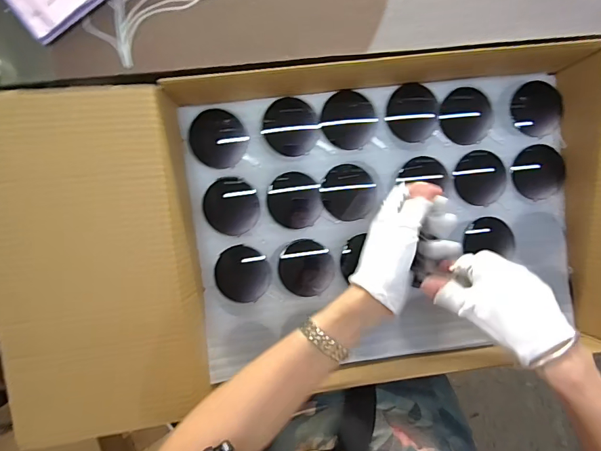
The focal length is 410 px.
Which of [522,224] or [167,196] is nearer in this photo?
[167,196]

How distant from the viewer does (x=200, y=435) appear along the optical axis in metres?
0.33

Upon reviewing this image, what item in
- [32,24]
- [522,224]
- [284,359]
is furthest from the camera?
[522,224]

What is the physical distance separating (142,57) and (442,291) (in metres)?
0.36

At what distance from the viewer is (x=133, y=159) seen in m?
0.39

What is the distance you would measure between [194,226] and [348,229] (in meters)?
0.17

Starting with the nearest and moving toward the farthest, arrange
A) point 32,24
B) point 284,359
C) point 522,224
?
point 284,359 < point 32,24 < point 522,224

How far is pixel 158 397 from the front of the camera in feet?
1.28

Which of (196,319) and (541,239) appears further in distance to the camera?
(541,239)

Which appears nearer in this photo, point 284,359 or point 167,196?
point 284,359

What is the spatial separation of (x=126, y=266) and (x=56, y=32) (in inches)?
8.63

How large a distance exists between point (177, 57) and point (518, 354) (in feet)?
1.33

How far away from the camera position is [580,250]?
17.95 inches

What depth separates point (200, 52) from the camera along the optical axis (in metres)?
0.40

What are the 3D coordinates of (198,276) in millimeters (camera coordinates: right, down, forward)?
(-110, 57, 449)

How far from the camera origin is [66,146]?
0.38 m

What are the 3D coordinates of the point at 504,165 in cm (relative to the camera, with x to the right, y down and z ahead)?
(24.2, -6.9, 46.9)

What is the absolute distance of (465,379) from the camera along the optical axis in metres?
1.27

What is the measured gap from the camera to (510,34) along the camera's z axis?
0.42m

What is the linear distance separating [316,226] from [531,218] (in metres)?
0.26

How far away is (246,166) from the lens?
0.47m

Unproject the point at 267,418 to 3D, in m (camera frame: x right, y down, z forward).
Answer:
(-0.027, 0.165, 0.343)

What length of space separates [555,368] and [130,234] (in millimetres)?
385
